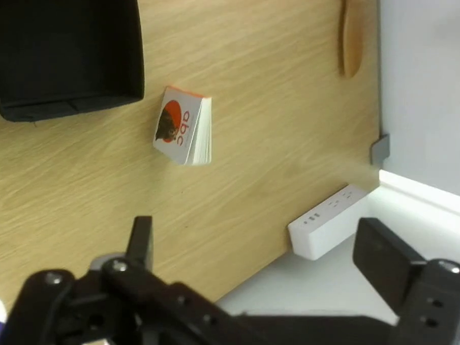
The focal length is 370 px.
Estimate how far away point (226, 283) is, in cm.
76.7
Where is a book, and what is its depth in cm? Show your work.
Pixel: (183, 130)
Edges: (179, 164), (194, 94)
Apparent span = √((194 - 179)² + (164 - 94)²) = 72 px
Real span ≈ 9.4 cm
Distance = focal length × real span / apparent span = 370 × 9.4 / 72 = 48.3 cm
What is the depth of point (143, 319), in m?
0.10
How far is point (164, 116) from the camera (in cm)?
53.9
